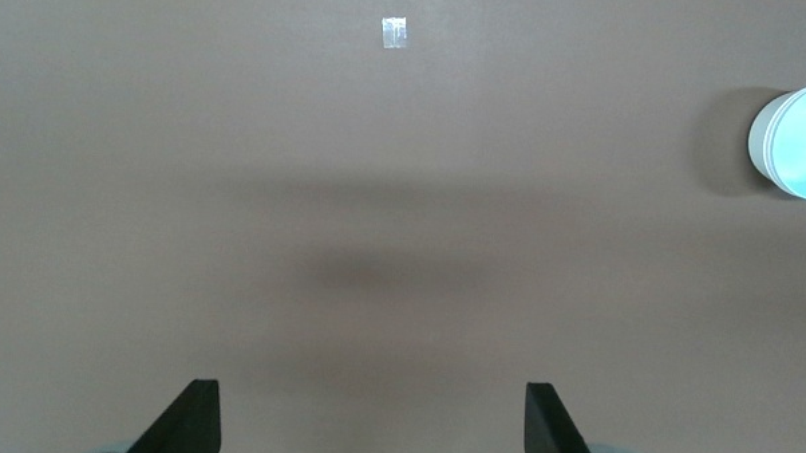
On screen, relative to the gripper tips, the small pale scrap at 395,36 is higher.
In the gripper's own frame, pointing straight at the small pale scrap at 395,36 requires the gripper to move up.
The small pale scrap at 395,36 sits 43 centimeters from the gripper's fingertips.
